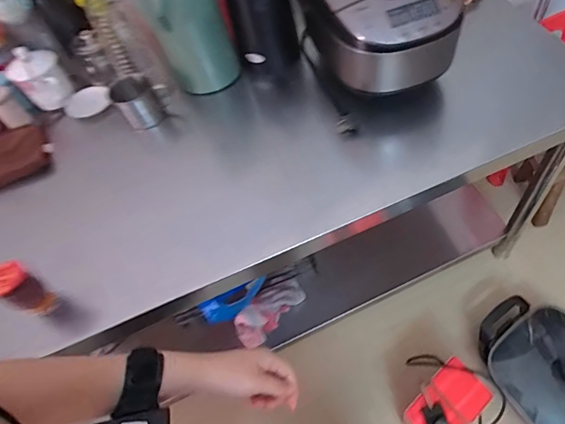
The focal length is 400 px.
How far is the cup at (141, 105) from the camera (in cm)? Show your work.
Endpoints: (119, 78), (156, 127)
True span ≈ 12.3 cm
Span in pixels = sqrt((156 - 119)^2 + (127 - 78)^2) = 61 px
Depth = focal length * true span / span in pixels = 400 * 12.3 / 61 = 80.7 cm
